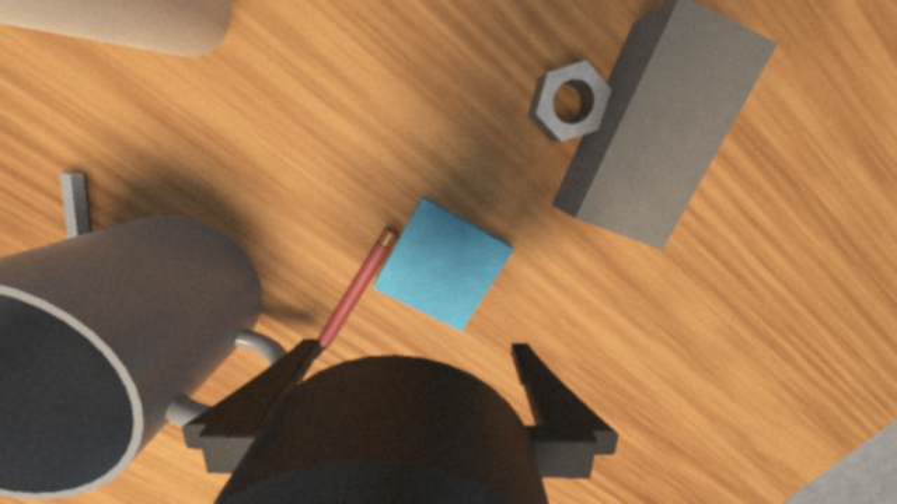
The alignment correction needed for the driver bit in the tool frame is 18 centimetres to the left and 5 centimetres up.
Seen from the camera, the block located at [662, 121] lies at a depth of 16 centimetres.
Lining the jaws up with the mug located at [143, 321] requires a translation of 10 centimetres to the left and 2 centimetres up.
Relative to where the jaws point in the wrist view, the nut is 10 centimetres up.
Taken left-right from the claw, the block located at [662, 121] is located 11 centimetres to the right.
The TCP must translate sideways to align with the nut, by 8 centimetres to the right.
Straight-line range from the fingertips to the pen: 7 centimetres.
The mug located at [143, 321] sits 13 centimetres from the camera.
